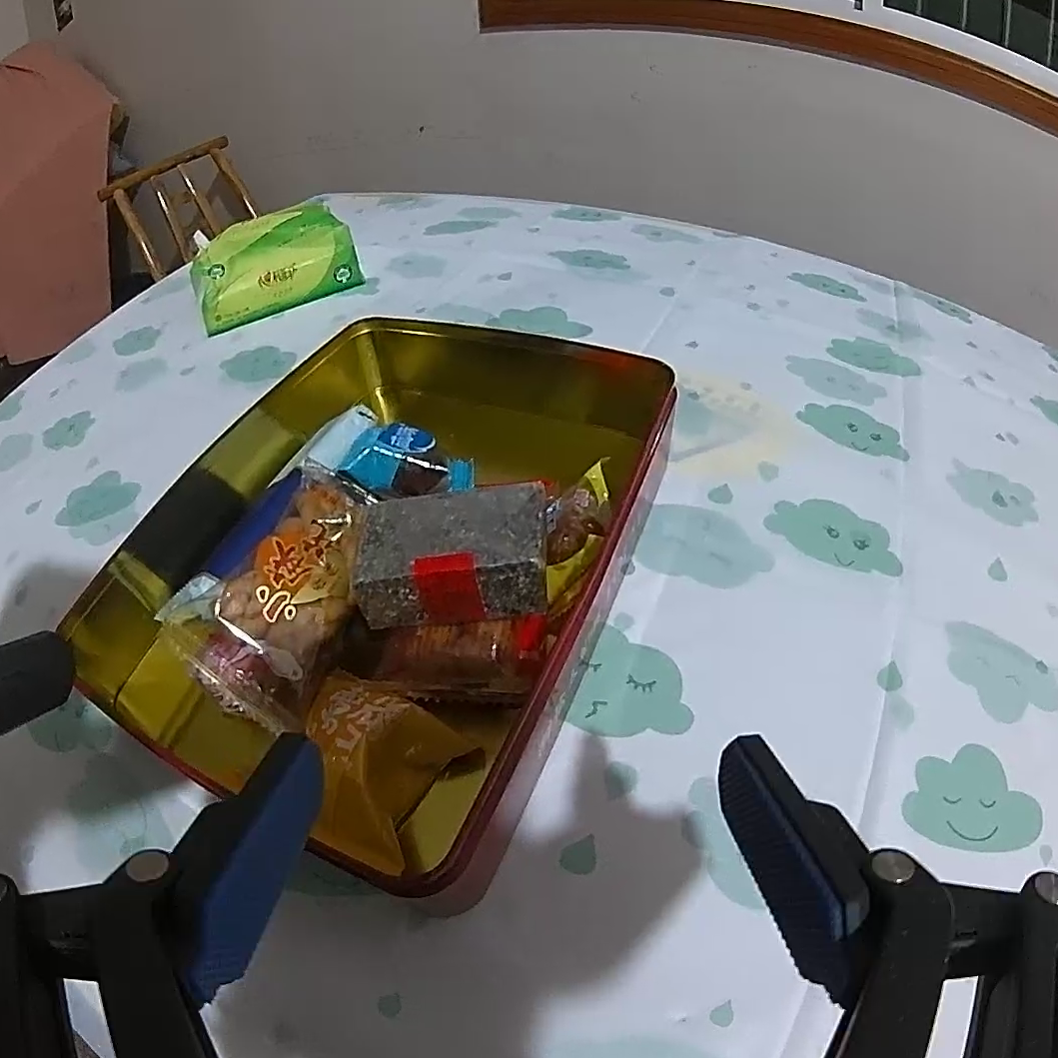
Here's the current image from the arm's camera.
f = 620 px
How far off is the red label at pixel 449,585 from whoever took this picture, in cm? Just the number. 17.9
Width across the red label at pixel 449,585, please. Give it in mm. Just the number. 18
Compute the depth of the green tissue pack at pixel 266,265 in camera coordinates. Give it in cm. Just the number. 40.1
